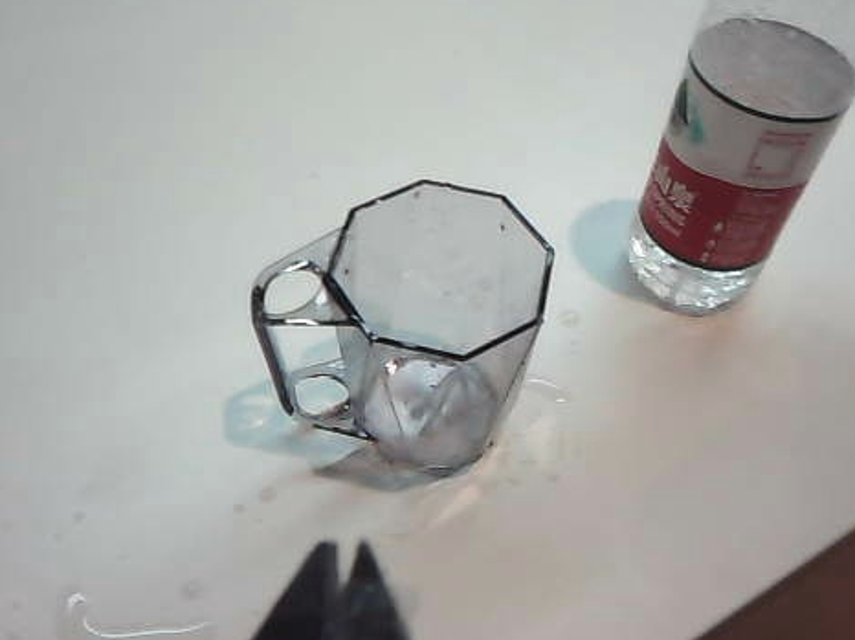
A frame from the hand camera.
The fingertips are 0.23 m off the table.
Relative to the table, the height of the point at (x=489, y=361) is 0.09 m.
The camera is 0.33 m above the table.
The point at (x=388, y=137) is 0.00 m above the table.
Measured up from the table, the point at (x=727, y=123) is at 0.12 m.
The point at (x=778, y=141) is 0.11 m above the table.
